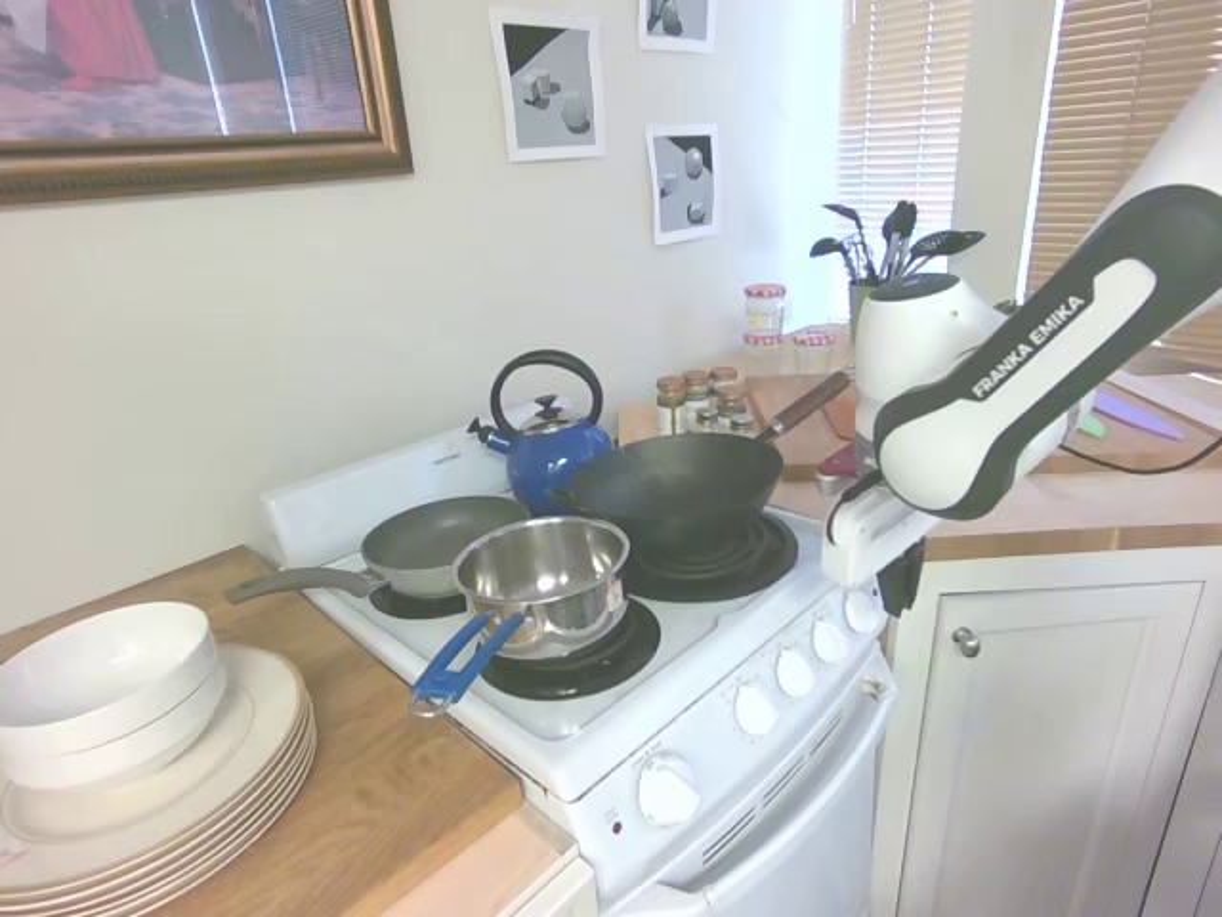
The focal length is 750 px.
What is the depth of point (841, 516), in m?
0.641
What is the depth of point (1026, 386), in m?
0.447
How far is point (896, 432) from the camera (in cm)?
51.8
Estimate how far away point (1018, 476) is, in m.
0.499
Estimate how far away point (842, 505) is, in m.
0.643
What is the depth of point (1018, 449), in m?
0.468
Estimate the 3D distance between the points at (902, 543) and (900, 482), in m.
0.186
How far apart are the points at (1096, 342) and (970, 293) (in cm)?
17.1
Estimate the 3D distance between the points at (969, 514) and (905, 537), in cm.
18.2
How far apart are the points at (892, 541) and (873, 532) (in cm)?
3.4
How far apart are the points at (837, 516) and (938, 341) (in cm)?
16.4
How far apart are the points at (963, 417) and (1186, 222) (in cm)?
15.4
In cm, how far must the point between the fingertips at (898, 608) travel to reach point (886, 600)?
1.8
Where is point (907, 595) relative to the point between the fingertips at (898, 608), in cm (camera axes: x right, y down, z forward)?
0.1, -1.8, -2.3
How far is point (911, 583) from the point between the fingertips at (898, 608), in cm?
4.0
